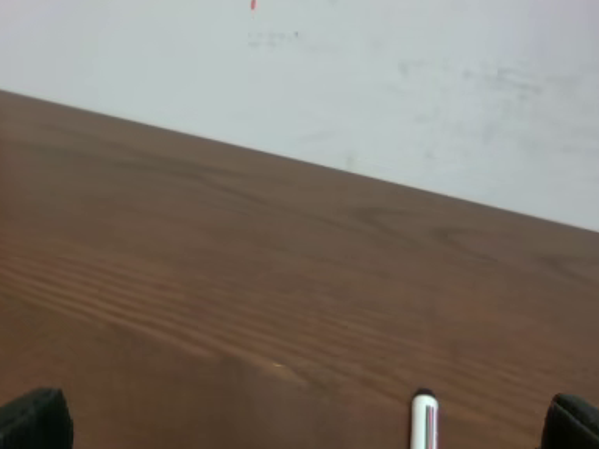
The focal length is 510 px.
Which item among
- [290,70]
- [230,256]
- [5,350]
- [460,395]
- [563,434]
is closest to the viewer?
[563,434]

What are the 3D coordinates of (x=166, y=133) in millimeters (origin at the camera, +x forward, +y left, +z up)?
(635, 166, 113)

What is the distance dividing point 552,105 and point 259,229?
0.34 metres

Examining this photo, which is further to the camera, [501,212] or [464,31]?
[501,212]

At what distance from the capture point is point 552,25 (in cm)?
51.0

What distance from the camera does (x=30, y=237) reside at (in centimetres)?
40.5

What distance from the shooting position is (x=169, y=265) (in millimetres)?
405

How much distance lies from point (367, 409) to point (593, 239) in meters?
0.41

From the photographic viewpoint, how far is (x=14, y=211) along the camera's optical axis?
17.10 inches

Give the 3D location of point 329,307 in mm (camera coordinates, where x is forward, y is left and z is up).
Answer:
(393, -24, -65)

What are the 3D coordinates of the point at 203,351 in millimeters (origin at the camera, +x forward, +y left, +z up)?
(330, 63, -83)

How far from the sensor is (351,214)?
529mm

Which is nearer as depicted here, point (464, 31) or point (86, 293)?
point (86, 293)

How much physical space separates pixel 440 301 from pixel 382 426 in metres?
0.15

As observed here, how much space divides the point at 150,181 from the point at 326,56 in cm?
23.8

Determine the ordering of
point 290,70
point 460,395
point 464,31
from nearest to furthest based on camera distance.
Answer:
point 460,395 → point 464,31 → point 290,70

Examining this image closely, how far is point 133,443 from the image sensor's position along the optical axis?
26.5 cm

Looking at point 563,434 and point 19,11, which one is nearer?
point 563,434

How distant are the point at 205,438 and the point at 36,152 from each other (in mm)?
397

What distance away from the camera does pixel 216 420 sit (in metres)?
0.29

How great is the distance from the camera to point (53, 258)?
0.39 metres

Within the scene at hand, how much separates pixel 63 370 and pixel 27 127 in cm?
39.1

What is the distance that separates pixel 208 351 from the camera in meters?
0.33
